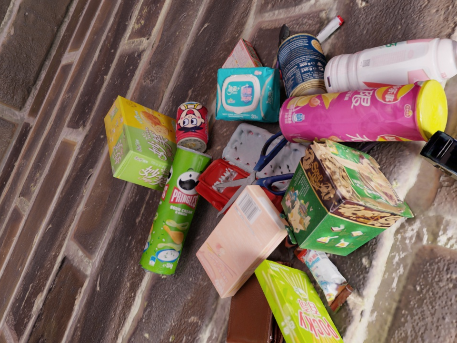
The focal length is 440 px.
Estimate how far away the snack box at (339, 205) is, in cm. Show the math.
Opposite edges: (288, 237), (388, 180)
Physical size ≈ 14.3 cm
Size in pixels = √((388 - 288)² + (237 - 180)²) = 115 px
Distance = focal length × physical size / size in pixels = 440 × 14.3 / 115 = 54.7 cm
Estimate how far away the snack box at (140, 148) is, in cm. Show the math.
Opposite edges: (141, 104), (141, 185)
Physical size ≈ 16.9 cm
Size in pixels = 185 - 104 = 81 px
Distance = focal length × physical size / size in pixels = 440 × 16.9 / 81 = 91.8 cm
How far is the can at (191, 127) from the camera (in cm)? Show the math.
Opposite edges: (194, 101), (191, 149)
Physical size ≈ 9.9 cm
Size in pixels = √((194 - 191)² + (149 - 101)²) = 48 px
Distance = focal length × physical size / size in pixels = 440 × 9.9 / 48 = 90.8 cm
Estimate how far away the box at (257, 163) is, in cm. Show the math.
Opposite edges: (252, 125), (217, 216)
Physical size ≈ 16.0 cm
Size in pixels = √((252 - 217)² + (216 - 125)²) = 97 px
Distance = focal length × physical size / size in pixels = 440 × 16.0 / 97 = 72.6 cm
